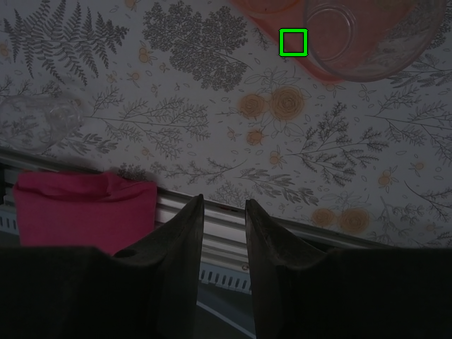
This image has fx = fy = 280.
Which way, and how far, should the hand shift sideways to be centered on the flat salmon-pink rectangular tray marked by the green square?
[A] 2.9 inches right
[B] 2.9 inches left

[A] 2.9 inches right

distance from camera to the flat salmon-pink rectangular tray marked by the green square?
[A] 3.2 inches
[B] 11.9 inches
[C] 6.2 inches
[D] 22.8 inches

[B] 11.9 inches

